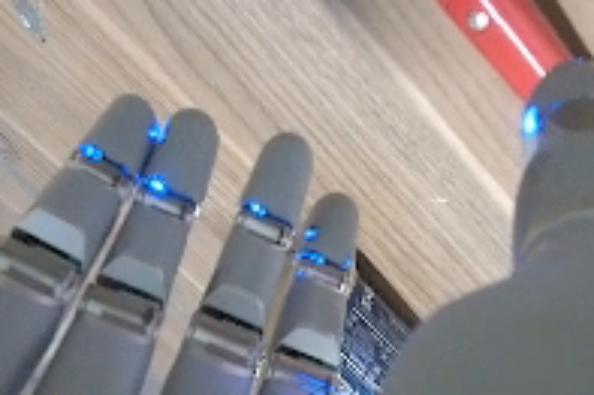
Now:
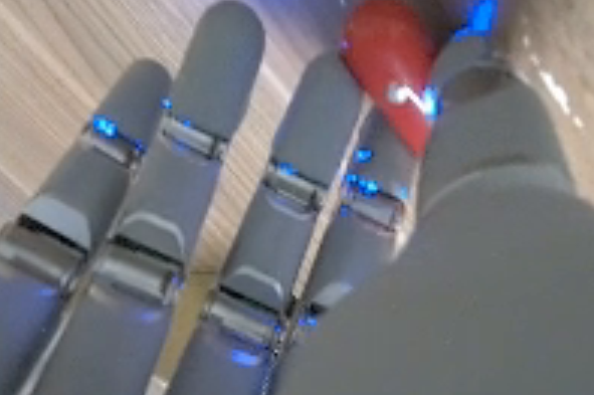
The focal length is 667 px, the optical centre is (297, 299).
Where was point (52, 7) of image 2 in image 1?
[148, 2]
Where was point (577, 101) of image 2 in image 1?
out of view
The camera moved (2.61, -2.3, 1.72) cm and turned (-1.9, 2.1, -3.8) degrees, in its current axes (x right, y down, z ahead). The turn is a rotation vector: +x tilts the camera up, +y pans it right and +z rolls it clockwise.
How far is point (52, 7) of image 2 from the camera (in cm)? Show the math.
Match in image 1: (148, 2)
Lens distortion: small, but non-square pixels can throw off triangulation
Depth ≈ 22.9 cm
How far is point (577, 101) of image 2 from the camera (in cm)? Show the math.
Match in image 1: out of view, so can't triangulate
Depth ≈ 13.7 cm
